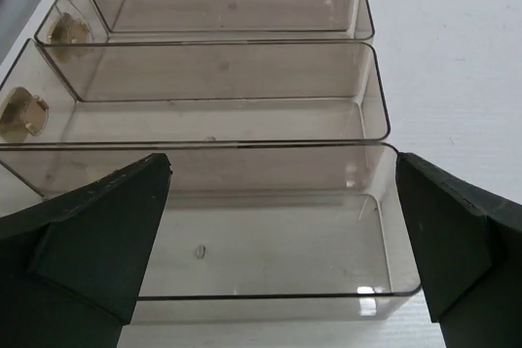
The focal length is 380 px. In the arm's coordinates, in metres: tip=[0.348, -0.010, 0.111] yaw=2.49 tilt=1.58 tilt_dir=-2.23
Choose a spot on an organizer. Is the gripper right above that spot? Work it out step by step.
Organizer: at (274, 231)
Going straight down, the gripper lands at: (287, 254)
Offset right in the picture: about -0.008 m
Offset up in the picture: about 0.014 m
Picture right, in the arm's axes = (cos(yaw), sin(yaw)) = (cos(2.49), sin(2.49)) = (-0.795, 0.606)
Picture up, in the arm's axes = (-sin(yaw), cos(yaw)) = (-0.606, -0.795)
Move = offset right * picture right + offset up * picture up = -0.008 * (-0.795, 0.606) + 0.014 * (-0.606, -0.795) = (-0.002, -0.016) m
Target = tip + move = (0.348, -0.010) + (-0.002, -0.016) = (0.346, -0.026) m
Length of the move = sqrt((-0.002)^2 + (-0.016)^2) = 0.016 m
Lined up (within 0.02 m)? 0.016 < 0.02, so yes
